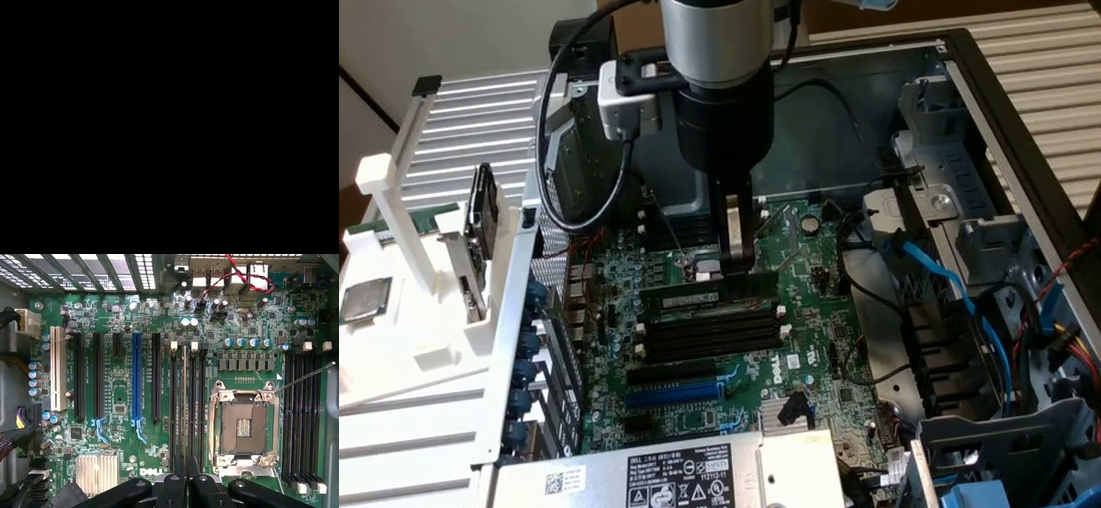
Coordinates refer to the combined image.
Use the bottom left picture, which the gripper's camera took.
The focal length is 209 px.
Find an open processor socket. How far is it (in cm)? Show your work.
Position in the image: (244, 429)
Edge pixels: (243, 474), (244, 390)
Size in pixels = sqrt((244 - 243)**2 + (474 - 390)**2) = 84 px
True size ~ 9.1 cm
Distance = focal length * true size / size in pixels = 209 * 9.1 / 84 = 22.6 cm
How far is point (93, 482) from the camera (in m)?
0.223
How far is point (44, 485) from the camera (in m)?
0.221
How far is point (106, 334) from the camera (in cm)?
22.4
